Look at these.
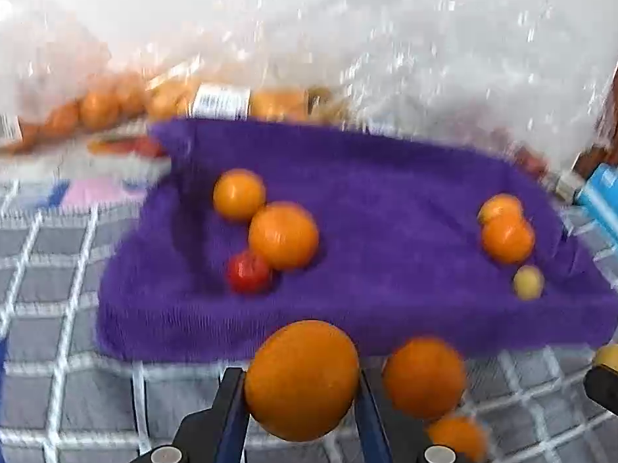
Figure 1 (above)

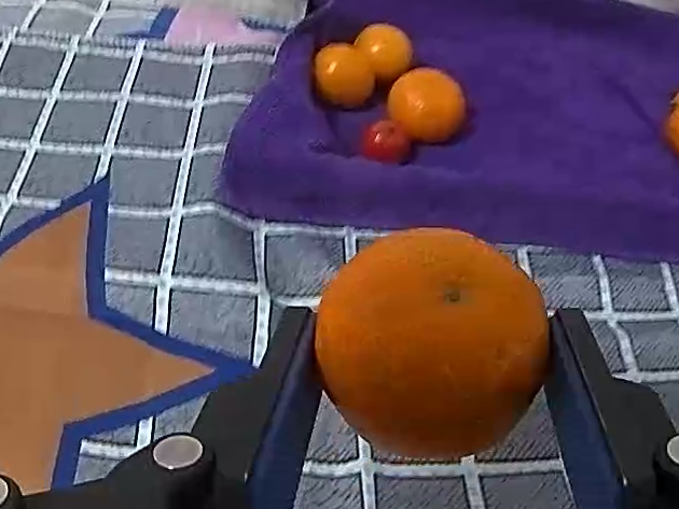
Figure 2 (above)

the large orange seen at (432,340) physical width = 1.6in
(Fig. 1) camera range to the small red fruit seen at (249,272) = 8.4in
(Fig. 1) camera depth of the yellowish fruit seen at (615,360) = 6.2in
